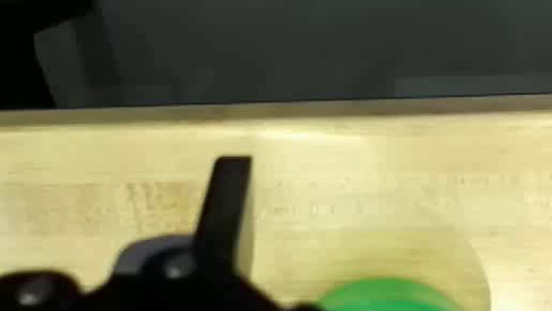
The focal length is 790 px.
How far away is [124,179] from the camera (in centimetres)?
38.0

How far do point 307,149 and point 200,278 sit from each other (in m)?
0.25

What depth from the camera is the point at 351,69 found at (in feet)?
3.99

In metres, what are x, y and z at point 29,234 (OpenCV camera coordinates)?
(-0.118, 0.037, 0.393)

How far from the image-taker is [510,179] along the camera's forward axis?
1.175ft

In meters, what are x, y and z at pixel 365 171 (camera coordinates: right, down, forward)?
(0.041, 0.007, 0.364)

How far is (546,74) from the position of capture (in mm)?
1174

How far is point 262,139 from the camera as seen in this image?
1.201 feet

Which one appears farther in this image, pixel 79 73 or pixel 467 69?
pixel 79 73

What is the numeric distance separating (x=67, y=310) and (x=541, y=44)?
115.8 centimetres

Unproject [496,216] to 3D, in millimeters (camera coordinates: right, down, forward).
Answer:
(103, 28, 364)

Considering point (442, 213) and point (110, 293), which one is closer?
point (110, 293)

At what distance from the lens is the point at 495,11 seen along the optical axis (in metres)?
1.16

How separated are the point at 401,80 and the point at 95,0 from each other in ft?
1.62

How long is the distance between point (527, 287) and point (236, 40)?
0.91 meters

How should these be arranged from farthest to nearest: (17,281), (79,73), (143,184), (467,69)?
(79,73) → (467,69) → (143,184) → (17,281)

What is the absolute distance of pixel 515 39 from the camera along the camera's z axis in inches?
45.98

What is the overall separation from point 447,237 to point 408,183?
3.3cm

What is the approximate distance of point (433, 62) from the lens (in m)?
1.20

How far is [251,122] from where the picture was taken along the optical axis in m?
0.37

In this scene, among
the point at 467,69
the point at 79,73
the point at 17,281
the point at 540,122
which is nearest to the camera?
the point at 17,281

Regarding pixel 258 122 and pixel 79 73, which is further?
pixel 79 73

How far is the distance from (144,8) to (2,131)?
0.89 meters
